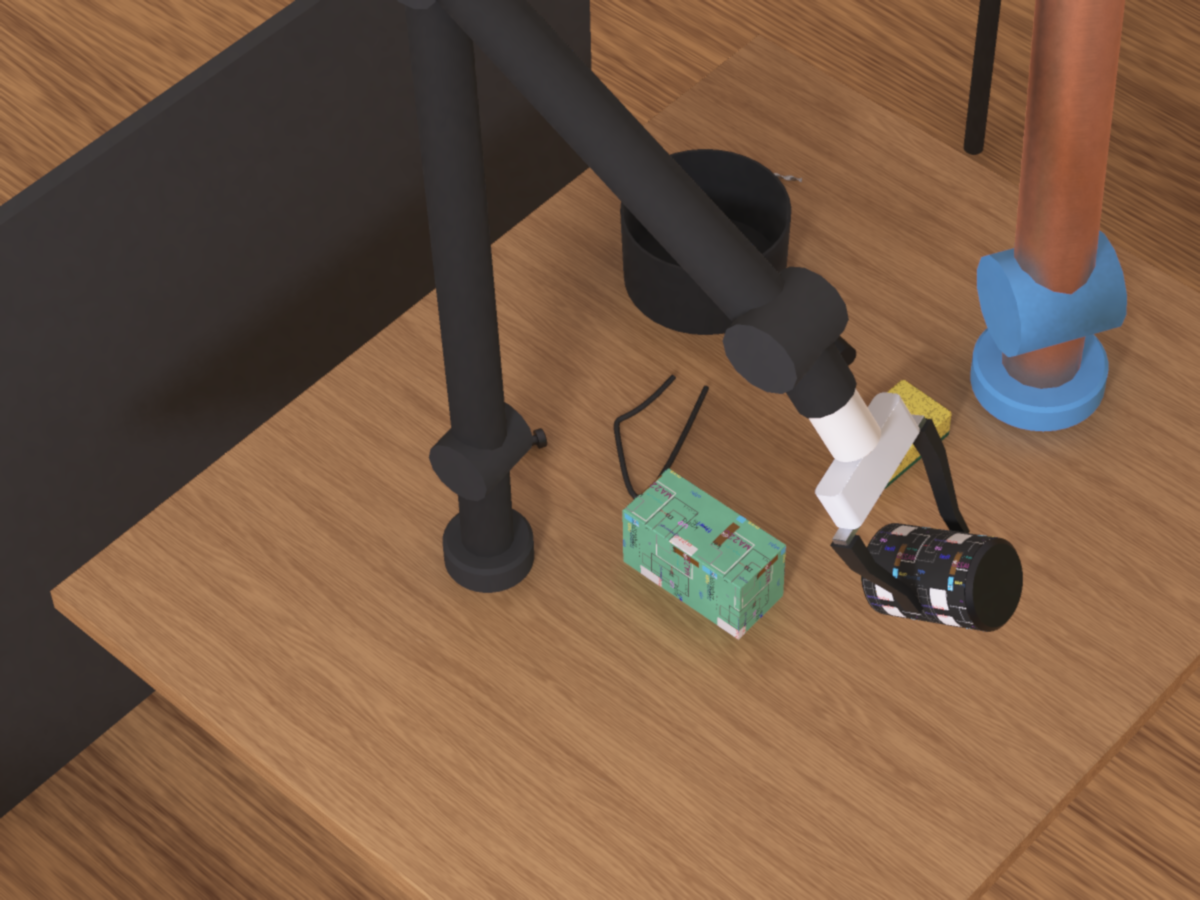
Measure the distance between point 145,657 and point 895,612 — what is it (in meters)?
0.742

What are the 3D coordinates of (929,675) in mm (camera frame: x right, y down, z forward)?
(298, 204, 2612)

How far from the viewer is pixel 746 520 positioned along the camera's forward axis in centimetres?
262.9

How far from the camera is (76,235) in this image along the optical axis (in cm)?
287.4

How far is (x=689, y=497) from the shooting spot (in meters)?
2.647

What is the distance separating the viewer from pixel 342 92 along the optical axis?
3.090m

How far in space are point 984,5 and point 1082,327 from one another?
118.4cm

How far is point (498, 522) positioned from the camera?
262.7 cm

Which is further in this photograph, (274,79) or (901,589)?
(274,79)

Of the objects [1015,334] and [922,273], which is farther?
[922,273]

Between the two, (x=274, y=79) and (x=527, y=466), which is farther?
(x=274, y=79)

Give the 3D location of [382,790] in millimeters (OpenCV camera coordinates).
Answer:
(-192, 300, 2543)

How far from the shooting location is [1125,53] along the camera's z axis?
4123 mm

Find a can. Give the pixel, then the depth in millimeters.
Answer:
(947, 576), 2230 millimeters

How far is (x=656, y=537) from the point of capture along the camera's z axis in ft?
8.622

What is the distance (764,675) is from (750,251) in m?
0.621

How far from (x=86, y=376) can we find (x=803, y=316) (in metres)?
1.149

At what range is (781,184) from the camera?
287.9 centimetres
